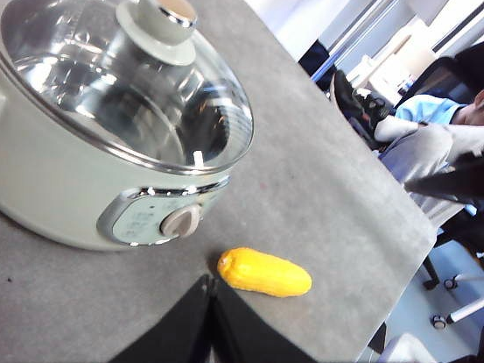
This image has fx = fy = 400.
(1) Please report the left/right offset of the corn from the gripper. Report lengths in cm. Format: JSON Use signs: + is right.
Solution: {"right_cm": 4.0}
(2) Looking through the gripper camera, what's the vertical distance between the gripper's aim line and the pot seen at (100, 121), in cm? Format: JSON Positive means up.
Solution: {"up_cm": 0.8}
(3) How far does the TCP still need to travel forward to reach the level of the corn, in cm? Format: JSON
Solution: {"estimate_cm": 25.9}
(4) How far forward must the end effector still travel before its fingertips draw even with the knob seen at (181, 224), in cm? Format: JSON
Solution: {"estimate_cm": 19.4}
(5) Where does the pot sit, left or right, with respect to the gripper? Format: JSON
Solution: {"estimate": "left"}
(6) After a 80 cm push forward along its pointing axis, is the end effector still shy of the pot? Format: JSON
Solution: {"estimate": false}
